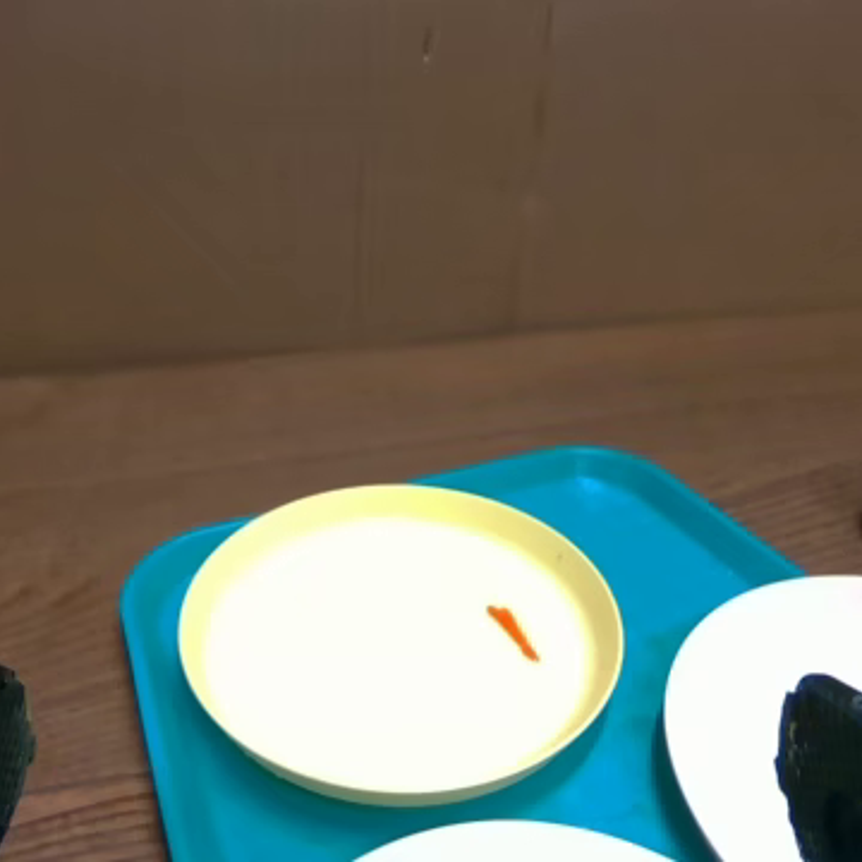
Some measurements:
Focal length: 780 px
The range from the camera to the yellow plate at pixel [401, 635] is 34.2 cm.
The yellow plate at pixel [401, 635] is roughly 18.1 cm across.
